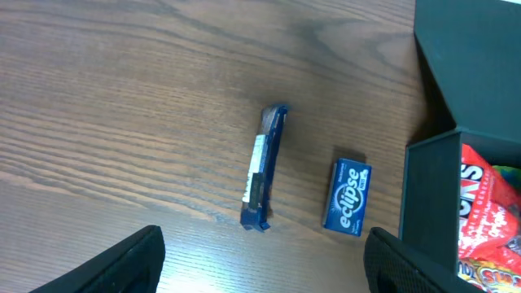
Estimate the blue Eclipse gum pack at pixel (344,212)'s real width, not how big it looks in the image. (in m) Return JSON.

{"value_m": 0.040}

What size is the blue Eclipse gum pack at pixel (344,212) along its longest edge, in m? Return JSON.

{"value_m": 0.075}

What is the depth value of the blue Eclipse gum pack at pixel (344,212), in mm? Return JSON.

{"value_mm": 275}

